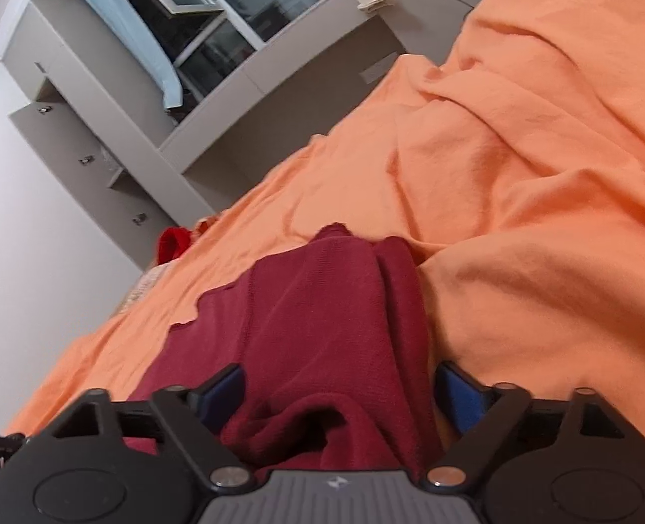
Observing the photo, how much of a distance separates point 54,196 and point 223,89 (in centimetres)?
117.3

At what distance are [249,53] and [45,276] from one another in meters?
1.847

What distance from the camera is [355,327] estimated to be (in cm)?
13.0

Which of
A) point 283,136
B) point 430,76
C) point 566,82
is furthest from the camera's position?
point 283,136

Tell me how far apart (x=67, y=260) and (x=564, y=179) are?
2178 millimetres

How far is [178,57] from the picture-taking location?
211.5 cm

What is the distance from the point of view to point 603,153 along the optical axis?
5.84 inches

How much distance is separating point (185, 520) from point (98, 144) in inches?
105.41

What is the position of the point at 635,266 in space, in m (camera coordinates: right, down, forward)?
(0.097, 0.000, 0.084)

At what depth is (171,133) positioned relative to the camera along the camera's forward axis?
1978 mm

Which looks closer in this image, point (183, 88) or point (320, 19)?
point (320, 19)

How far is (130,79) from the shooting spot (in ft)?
6.091

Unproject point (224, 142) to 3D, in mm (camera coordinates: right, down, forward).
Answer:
(-660, -802, 2330)

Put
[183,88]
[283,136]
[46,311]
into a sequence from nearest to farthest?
[46,311] → [183,88] → [283,136]

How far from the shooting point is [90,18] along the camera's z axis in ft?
5.571

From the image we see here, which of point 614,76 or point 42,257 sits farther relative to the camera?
point 42,257

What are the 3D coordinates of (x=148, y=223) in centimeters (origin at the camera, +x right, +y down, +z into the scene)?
(-114.4, -26.4, 223.6)

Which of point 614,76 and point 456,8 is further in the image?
point 456,8

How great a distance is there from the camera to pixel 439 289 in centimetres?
17.2

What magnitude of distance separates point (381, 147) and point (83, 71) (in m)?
2.167

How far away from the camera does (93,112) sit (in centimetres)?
174.6

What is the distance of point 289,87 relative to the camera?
207.8 centimetres

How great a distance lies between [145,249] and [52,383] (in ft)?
5.180
